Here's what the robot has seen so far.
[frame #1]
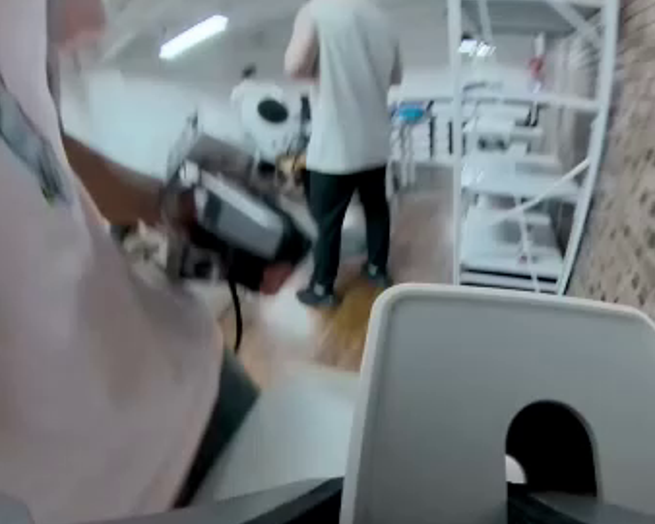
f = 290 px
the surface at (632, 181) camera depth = 59 centimetres
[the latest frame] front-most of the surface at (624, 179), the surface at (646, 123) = the surface at (646, 123)
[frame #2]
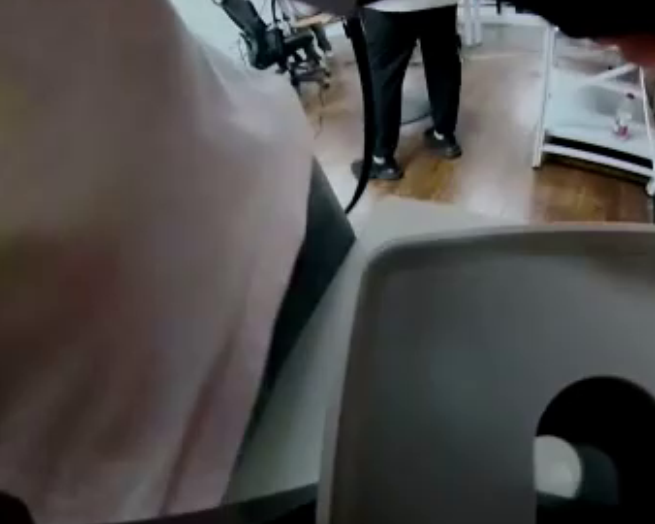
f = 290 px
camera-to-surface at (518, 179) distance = 124 centimetres
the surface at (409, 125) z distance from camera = 184 centimetres
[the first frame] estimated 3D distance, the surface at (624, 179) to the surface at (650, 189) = 23 centimetres
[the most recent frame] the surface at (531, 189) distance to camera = 117 centimetres
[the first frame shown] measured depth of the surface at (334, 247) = 173 centimetres
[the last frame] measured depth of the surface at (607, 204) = 96 centimetres
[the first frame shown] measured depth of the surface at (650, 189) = 48 centimetres
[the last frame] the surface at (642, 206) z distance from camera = 87 centimetres
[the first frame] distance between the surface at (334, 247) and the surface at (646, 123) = 150 centimetres
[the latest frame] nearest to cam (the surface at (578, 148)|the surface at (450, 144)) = the surface at (578, 148)
